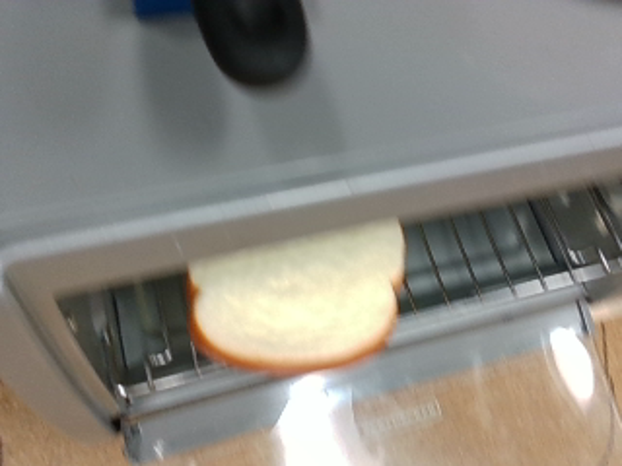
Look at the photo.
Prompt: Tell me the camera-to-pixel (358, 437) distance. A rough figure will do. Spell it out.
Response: Three hundred forty millimetres.

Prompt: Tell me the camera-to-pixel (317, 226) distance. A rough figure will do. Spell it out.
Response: One hundred ninety-nine millimetres.

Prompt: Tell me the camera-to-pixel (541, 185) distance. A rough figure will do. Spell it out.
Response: Two hundred twenty-two millimetres.

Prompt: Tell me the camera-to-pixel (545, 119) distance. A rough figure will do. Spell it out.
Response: Two hundred eleven millimetres.

